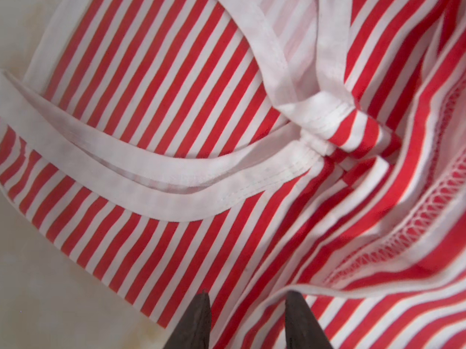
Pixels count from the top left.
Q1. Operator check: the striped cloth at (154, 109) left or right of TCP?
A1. Left

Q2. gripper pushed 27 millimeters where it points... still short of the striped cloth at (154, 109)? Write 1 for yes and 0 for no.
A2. 1

